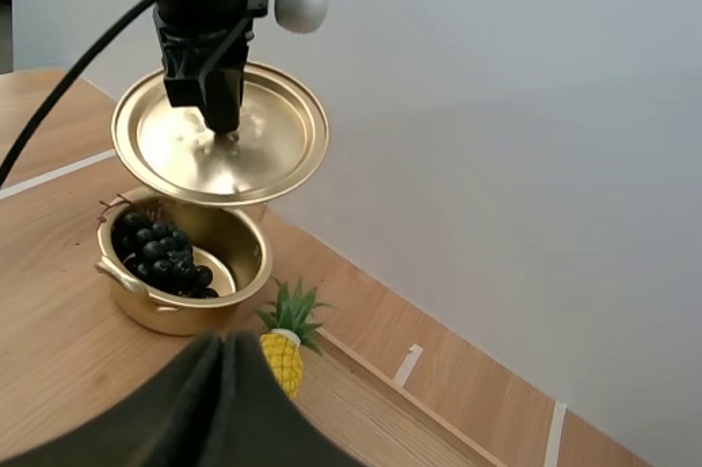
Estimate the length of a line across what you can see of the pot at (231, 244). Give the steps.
True size ≈ 14.6 cm
Opposite edges: (101, 247), (261, 286)
Size in the image = √((261 - 101)² + (286 - 247)²) = 165 px
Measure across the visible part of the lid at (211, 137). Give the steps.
True size ≈ 17.1 cm
Opposite edges: (115, 147), (327, 125)
Size in the image = √((327 - 115)² + (147 - 125)²) = 213 px
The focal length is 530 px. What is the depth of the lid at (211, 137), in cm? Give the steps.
Distance = focal length · true size / size in the image = 530 · 17.1 / 213 = 42.5 cm
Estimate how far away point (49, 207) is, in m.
0.571
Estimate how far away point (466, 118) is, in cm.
52.5
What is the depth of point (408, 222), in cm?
60.2
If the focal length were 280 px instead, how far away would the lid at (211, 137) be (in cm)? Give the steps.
Distance = focal length · true size / size in the image = 280 · 17.1 / 213 = 22.5 cm
